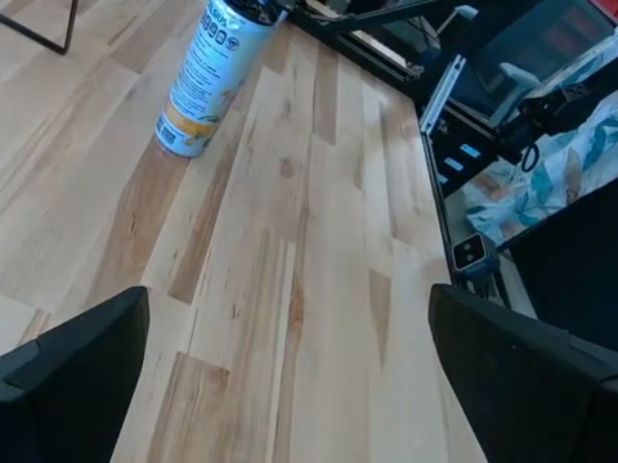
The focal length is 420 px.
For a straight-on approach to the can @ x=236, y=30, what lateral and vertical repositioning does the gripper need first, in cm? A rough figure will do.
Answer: 2cm to the left and 10cm up, roughly.
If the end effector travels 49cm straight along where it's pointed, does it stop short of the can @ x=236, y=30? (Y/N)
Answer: N.
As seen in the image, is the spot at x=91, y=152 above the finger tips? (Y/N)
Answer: Y.
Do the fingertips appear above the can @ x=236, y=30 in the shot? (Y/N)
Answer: N.
